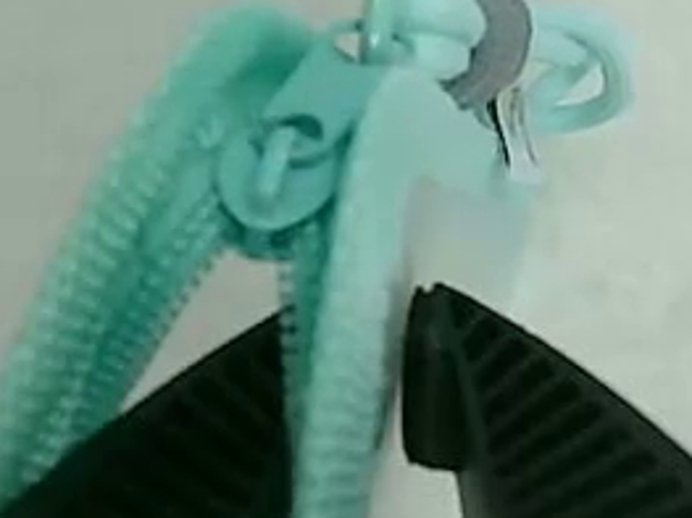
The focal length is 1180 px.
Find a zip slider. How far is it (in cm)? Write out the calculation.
Location: (280, 172)
Endpoints: (269, 109), (340, 170)
Span in pixels = √((340 - 269)² + (170 - 109)²) = 94 px
True span ≈ 1.1 cm
Distance from the camera = focal length · true span / span in pixels = 1180 · 1.1 / 94 = 13.8 cm
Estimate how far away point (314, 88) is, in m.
0.135
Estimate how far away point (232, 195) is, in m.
0.130
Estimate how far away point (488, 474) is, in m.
0.109
